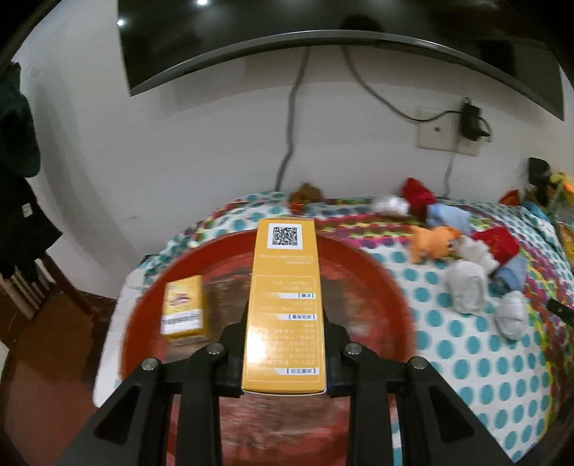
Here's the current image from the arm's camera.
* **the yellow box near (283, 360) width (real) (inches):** 1.2
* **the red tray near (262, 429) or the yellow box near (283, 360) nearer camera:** yellow box
